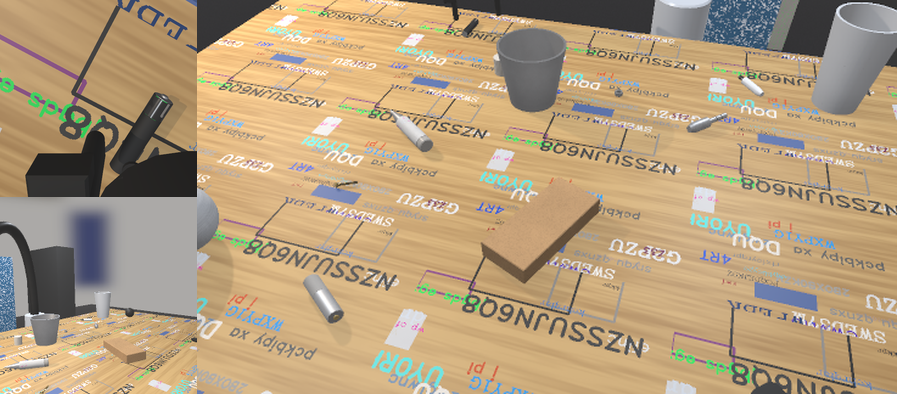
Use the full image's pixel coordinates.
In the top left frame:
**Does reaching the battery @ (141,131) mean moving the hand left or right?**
Left

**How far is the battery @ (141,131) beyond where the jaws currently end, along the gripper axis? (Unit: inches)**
0.5 in

